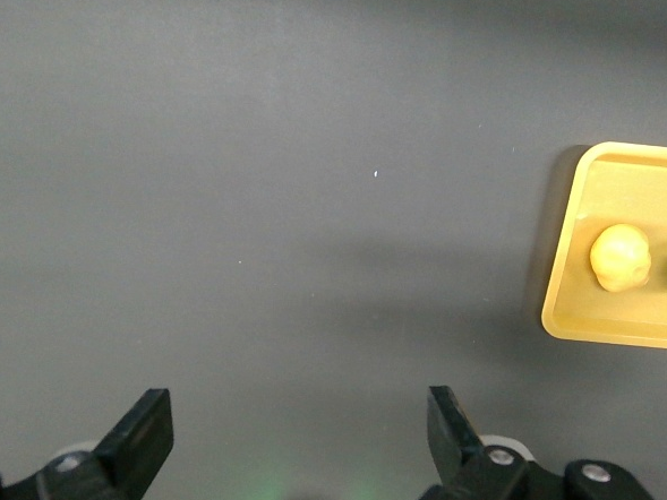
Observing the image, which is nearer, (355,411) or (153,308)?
(153,308)

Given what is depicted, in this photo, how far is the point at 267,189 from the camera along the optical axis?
579 mm

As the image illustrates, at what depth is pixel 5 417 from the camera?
2.225 feet

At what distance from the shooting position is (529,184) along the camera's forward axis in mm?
574

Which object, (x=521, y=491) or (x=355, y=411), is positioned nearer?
(x=521, y=491)

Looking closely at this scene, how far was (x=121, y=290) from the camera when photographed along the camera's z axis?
61.9 centimetres

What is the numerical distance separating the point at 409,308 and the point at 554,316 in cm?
20.2

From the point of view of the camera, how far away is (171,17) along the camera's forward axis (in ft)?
1.72

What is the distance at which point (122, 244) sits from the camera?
1.972ft

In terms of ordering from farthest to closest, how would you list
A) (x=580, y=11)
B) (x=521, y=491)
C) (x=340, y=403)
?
(x=340, y=403) > (x=580, y=11) > (x=521, y=491)

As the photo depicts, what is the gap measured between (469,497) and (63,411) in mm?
767

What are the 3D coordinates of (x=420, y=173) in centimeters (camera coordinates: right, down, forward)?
(11.3, -9.9, 57.1)

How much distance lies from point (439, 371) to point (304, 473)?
0.28 meters

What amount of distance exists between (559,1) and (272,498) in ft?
2.67

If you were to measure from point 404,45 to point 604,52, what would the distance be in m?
0.24

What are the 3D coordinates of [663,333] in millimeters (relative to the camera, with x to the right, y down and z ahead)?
(462, 117, 615)

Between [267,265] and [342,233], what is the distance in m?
0.11

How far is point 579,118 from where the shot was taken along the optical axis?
0.55 m

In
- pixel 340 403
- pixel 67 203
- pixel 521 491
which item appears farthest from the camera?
pixel 340 403

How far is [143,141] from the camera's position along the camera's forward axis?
564 millimetres

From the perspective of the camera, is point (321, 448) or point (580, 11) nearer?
point (580, 11)

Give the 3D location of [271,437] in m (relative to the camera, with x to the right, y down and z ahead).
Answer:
(-0.097, 0.292, 0.681)

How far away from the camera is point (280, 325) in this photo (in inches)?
24.81
